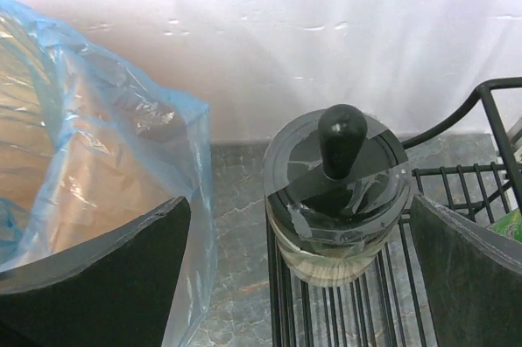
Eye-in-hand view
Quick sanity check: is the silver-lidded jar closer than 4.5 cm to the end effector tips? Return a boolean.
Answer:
true
